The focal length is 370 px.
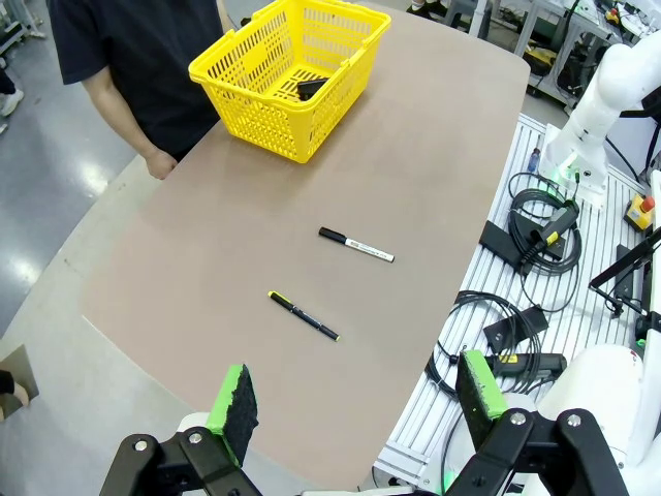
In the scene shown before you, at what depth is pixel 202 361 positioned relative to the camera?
0.55 meters

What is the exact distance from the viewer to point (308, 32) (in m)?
0.76

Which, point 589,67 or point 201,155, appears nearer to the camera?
point 201,155

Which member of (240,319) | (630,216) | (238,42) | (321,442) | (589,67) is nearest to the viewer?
(321,442)

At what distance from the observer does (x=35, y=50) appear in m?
2.62

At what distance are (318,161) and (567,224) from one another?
61.2cm

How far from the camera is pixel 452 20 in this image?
2.19 m

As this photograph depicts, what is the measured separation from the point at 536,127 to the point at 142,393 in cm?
174.0

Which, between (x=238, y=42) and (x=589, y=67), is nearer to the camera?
(x=238, y=42)

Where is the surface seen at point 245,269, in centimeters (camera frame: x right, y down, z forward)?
(-14.1, 2.8, 62.2)

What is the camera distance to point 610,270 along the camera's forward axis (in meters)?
0.61

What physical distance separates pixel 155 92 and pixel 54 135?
1978 millimetres

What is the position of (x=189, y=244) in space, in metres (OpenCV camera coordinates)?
(-0.250, -0.015, 0.642)

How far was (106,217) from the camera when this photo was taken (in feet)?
5.58

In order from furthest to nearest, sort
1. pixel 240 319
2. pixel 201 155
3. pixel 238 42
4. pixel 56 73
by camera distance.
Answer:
pixel 56 73
pixel 201 155
pixel 238 42
pixel 240 319

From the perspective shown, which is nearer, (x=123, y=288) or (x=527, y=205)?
(x=123, y=288)

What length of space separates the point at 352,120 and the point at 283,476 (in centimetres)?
121.5

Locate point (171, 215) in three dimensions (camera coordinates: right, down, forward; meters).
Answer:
(-0.298, -0.070, 0.667)

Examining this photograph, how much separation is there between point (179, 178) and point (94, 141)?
70.31 inches

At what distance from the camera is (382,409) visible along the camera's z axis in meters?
0.52

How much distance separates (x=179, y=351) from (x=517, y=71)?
1.08 metres

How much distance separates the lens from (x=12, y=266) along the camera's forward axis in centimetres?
157.6

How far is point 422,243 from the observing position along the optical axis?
2.114 feet
